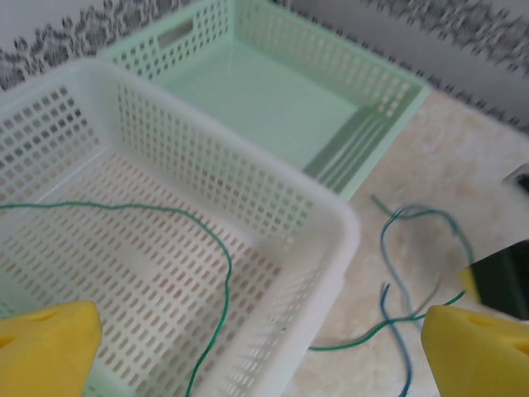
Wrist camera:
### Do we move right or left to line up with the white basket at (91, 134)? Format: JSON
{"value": "left"}

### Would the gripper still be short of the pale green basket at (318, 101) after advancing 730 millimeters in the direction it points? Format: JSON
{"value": false}

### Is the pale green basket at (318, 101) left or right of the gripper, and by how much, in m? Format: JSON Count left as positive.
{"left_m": -0.086}

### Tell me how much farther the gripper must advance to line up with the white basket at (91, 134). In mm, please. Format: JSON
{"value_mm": 312}

